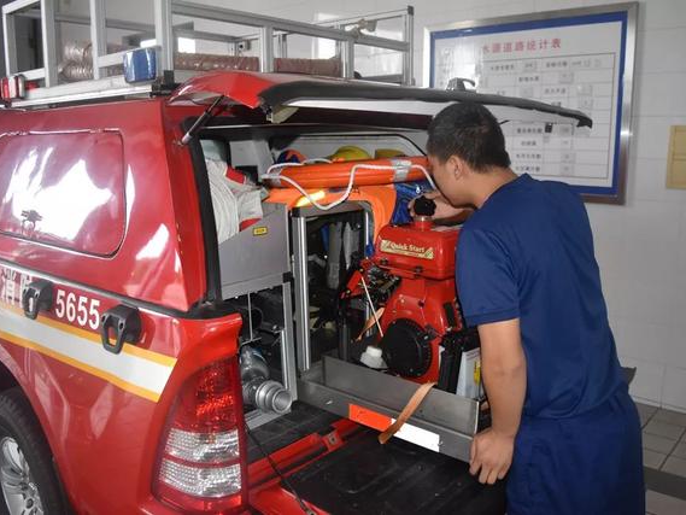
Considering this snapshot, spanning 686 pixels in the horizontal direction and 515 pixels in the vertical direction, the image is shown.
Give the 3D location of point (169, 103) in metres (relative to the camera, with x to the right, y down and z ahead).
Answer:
(-0.50, -0.44, 1.83)

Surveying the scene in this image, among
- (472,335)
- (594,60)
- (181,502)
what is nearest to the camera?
(181,502)

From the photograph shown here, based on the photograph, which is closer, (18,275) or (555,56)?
(18,275)

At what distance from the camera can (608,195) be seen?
4468mm

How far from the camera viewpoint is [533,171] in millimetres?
4876

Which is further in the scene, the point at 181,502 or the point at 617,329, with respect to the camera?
the point at 617,329

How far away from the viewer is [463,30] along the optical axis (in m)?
5.11

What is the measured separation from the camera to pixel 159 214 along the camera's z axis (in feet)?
5.77

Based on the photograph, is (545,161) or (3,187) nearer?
(3,187)

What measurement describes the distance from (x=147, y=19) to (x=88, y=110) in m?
6.63

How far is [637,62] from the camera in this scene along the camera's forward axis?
430cm

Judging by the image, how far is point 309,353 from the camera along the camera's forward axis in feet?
8.23

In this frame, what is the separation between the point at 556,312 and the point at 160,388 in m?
1.17

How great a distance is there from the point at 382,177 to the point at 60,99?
4.07 feet

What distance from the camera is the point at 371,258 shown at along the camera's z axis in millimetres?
2545

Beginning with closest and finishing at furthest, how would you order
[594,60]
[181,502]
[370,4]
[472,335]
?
[181,502] → [472,335] → [594,60] → [370,4]

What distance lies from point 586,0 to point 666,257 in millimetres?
1894

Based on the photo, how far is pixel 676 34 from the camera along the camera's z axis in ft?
13.5

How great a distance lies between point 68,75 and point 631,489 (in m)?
2.87

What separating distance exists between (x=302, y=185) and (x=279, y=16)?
4714 mm

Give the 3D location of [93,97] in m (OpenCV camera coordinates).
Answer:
(-0.85, -0.55, 2.17)

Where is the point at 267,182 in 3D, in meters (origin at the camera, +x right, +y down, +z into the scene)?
(-0.29, -0.29, 2.46)

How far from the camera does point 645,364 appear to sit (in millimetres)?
4477
